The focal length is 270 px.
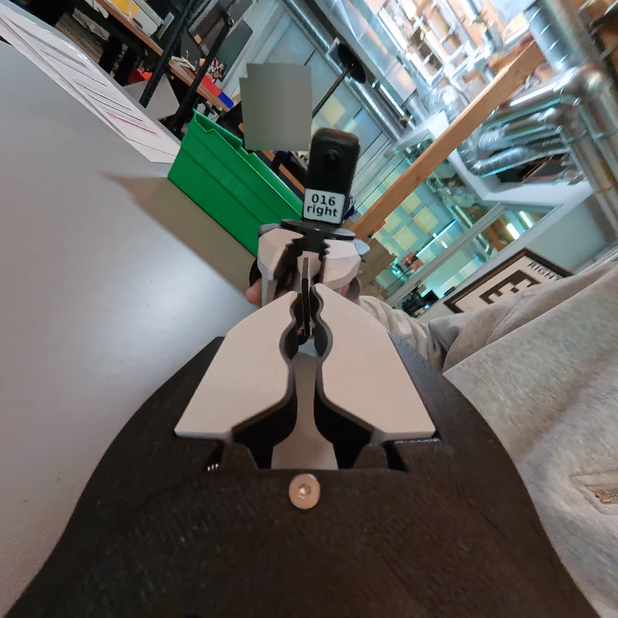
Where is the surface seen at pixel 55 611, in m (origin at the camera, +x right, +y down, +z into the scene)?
(-0.036, 0.043, 0.037)

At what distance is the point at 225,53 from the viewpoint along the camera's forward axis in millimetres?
4545

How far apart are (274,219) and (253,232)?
4.2 cm

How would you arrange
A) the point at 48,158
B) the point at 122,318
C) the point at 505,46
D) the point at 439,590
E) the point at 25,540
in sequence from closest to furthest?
the point at 439,590, the point at 25,540, the point at 122,318, the point at 48,158, the point at 505,46

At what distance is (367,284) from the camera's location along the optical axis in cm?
460.9

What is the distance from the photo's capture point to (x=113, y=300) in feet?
0.606

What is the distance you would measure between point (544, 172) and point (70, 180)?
4.487 m

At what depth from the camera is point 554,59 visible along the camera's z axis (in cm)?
195.4

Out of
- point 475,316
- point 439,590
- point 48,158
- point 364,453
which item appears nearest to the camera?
point 439,590

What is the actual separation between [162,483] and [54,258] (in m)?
0.194

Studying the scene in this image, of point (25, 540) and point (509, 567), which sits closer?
point (509, 567)

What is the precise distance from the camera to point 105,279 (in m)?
0.192

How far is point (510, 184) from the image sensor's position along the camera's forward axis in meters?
3.662

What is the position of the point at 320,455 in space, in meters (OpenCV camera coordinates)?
(0.010, 0.125, 0.227)

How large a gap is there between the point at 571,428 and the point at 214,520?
266 millimetres

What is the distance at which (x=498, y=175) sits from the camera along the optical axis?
383.0 centimetres

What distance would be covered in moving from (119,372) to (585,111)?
2978mm

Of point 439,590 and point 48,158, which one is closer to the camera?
point 439,590

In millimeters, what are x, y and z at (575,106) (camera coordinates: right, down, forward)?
(1930, -1461, 1931)

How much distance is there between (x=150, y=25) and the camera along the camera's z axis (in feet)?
14.604

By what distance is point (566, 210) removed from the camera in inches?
99.83

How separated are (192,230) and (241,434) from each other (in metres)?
0.338

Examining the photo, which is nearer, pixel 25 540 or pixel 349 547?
pixel 349 547
